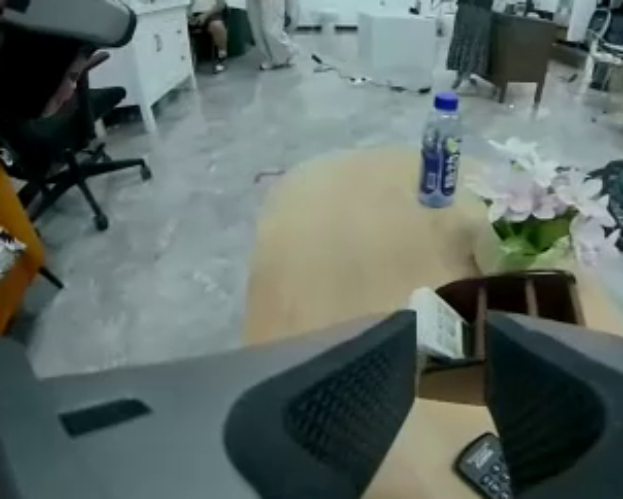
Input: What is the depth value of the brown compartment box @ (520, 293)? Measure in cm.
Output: 28.1 centimetres, roughly.
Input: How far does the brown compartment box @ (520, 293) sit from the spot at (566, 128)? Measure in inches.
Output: 88.5 inches
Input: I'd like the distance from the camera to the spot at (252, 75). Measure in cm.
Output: About 303.0 centimetres from the camera.
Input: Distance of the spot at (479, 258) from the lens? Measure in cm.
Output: Looks like 42.0 centimetres.
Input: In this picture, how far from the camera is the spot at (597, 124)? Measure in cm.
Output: Maybe 161.0 centimetres.
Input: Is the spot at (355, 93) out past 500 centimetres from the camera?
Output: nope
